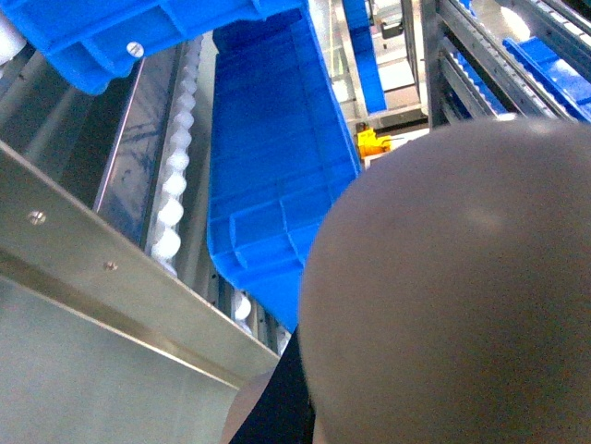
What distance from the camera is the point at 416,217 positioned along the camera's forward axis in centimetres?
6.1

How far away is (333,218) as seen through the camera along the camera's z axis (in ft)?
0.25

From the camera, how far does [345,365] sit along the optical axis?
0.06 m

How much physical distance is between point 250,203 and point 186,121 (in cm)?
23.9

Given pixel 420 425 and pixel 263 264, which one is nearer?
pixel 420 425

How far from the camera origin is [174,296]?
0.942ft

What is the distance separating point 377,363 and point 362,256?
18 millimetres

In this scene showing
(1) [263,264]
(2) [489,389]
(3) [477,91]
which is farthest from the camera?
(3) [477,91]

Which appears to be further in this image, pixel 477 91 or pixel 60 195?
pixel 477 91

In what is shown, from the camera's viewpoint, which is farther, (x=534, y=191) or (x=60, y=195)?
(x=60, y=195)

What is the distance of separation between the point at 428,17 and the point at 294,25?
1.722 ft

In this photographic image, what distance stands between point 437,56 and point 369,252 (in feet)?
3.84

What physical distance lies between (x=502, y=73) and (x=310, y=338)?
0.89 m

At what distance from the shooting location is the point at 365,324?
6.2 cm

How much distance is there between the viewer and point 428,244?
0.06m

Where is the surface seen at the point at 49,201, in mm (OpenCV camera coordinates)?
(-139, -16, 201)

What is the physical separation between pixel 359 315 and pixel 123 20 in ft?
0.74

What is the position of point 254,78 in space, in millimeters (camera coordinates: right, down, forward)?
(-75, -230, 556)

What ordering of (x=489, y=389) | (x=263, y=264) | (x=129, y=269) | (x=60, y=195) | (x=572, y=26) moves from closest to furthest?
(x=489, y=389) → (x=60, y=195) → (x=129, y=269) → (x=263, y=264) → (x=572, y=26)

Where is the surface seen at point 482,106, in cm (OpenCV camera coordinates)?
(45.4, -31.7, 94.1)

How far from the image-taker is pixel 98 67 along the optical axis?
25.5cm

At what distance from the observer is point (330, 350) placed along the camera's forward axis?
0.218 feet

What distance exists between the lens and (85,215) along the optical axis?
21.8 cm
